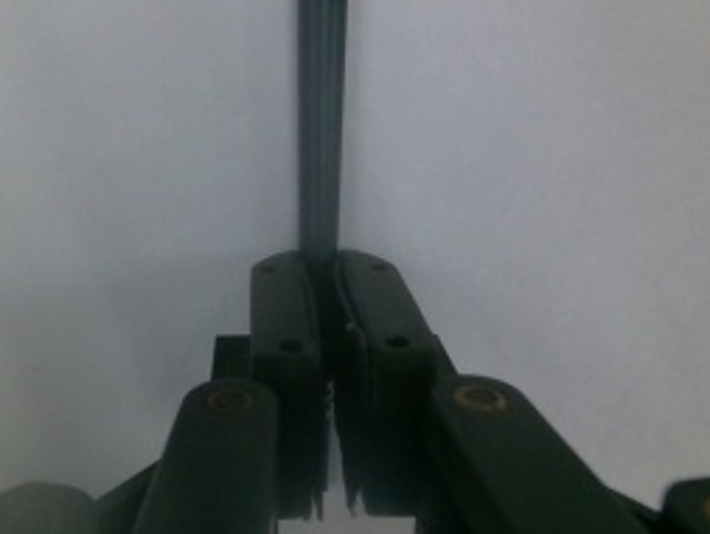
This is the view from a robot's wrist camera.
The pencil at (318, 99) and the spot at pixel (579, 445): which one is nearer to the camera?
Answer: the pencil at (318, 99)
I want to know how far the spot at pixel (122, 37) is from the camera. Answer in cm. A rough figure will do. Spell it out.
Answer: ten centimetres
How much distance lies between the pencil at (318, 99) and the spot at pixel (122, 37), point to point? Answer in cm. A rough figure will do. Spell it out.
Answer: three centimetres
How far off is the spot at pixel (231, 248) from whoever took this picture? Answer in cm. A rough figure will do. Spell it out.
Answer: eleven centimetres
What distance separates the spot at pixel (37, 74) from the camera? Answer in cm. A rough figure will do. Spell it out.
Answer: ten centimetres
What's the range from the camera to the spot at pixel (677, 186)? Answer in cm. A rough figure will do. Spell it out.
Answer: eleven centimetres
